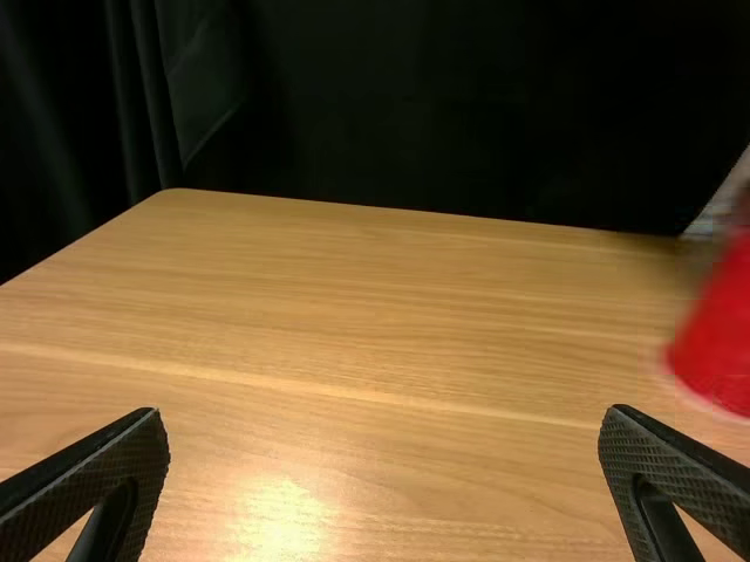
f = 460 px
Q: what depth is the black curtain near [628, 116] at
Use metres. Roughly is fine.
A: 0.62 meters
